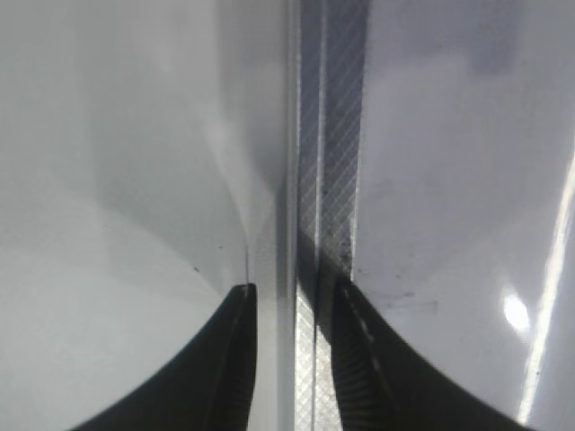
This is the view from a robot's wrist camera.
Prompt: Estimate the camera's range to pixel 358,195. Answer in mm.
Response: 119 mm.

Prompt: Quick one: pixel 402,263 nearer the lens than pixel 210,380?
Response: No.

Prompt: I need to know: is pixel 293,197 over 240 mm from the camera?
Response: No.

Prompt: What's the z-distance of pixel 81,245 from the camera (mm)?
Response: 117 mm.

Prompt: How far away from the viewer does pixel 343,133 sit (mm)?
Response: 111 mm.

